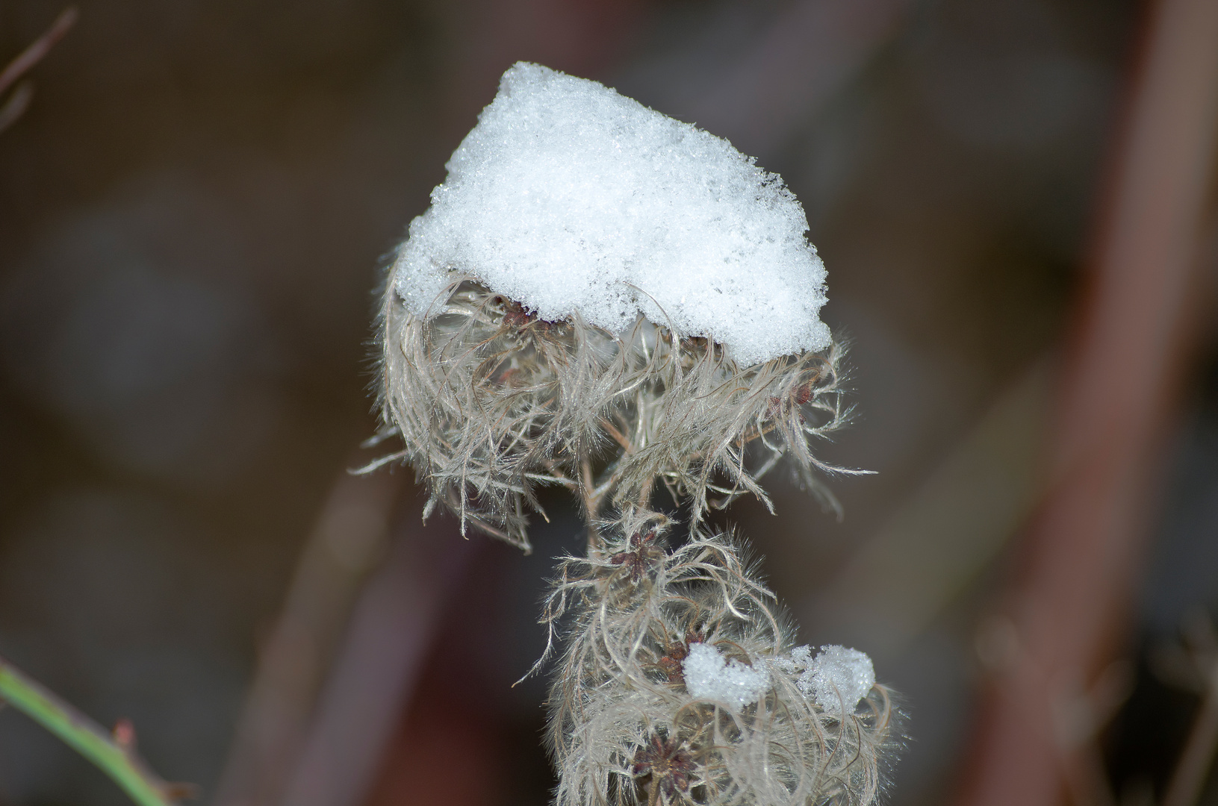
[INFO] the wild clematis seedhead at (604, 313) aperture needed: 5.0 cm.
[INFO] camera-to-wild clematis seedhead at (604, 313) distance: 9.6 cm.
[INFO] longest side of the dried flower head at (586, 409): 5.5 cm.
